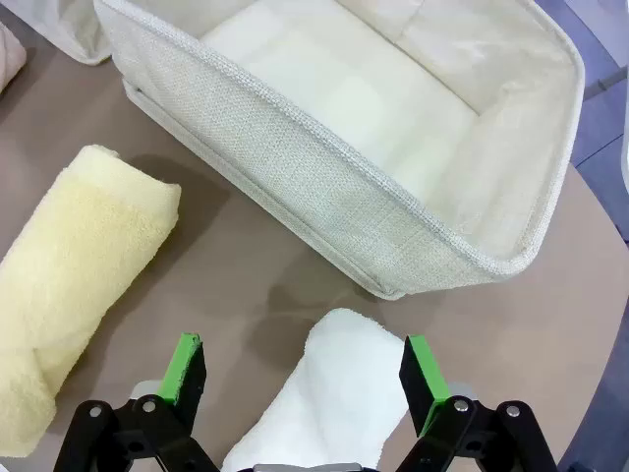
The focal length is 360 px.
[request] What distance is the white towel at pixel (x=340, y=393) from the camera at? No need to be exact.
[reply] about 175 mm
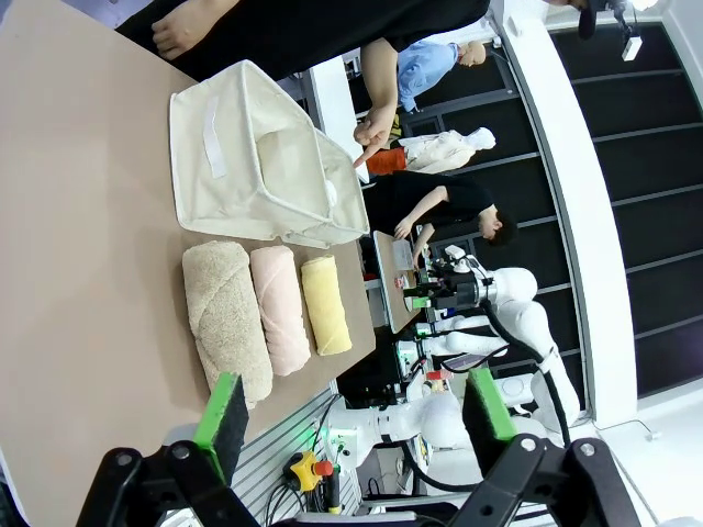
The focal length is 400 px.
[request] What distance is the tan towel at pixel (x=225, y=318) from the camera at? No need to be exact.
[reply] about 465 mm
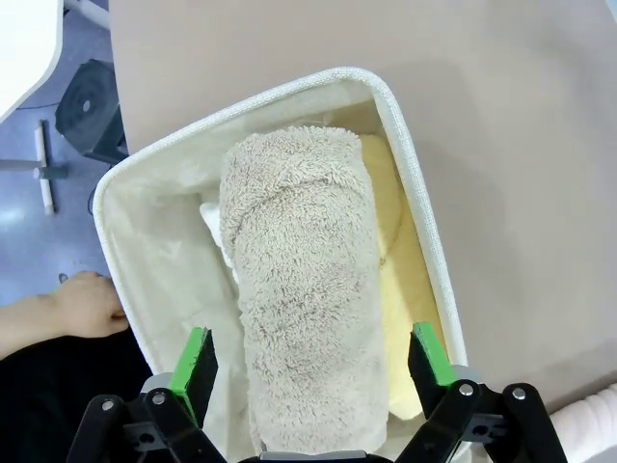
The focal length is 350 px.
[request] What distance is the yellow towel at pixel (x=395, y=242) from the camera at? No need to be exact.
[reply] about 245 mm
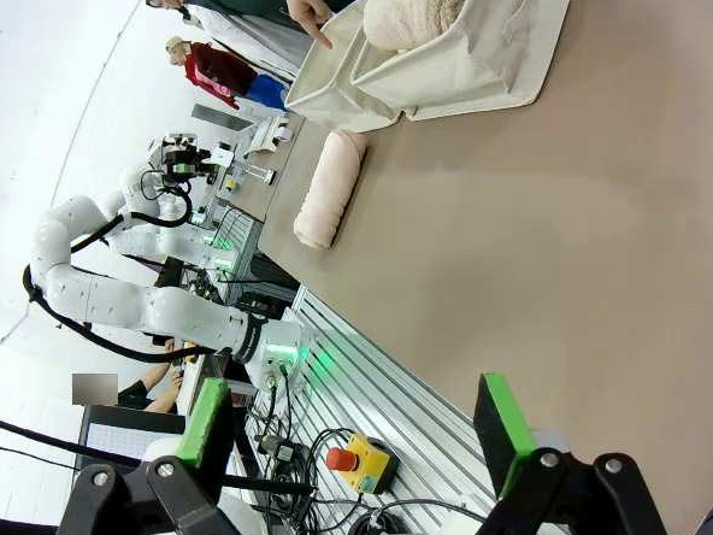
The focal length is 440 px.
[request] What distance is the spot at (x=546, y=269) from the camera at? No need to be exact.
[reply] about 370 mm
